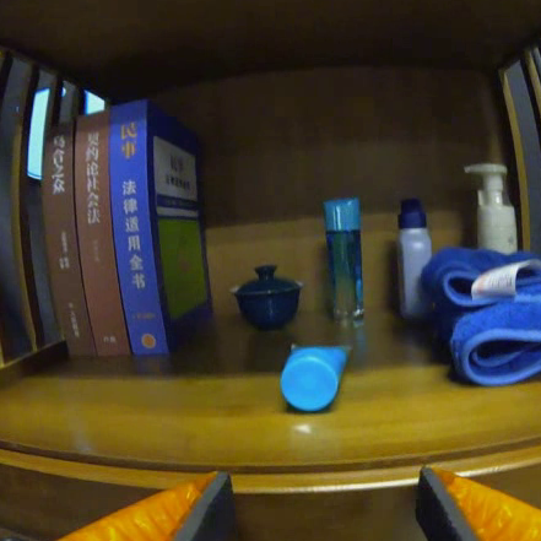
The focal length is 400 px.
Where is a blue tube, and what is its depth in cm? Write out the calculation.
Position in the image: (314, 378)
Edge pixels: (280, 380), (340, 380)
Apparent size = 340 - 280 = 60 px
True size ≈ 3.3 cm
Depth = focal length × true size / apparent size = 400 × 3.3 / 60 = 22.0 cm
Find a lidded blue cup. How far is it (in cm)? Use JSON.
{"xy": [268, 298], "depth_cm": 38.5}
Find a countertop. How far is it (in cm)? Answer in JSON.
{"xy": [216, 420], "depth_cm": 21.0}
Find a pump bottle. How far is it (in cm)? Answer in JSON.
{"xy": [493, 209], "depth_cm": 40.6}
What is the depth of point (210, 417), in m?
0.214
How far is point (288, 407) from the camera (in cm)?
22.4
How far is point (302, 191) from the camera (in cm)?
46.8
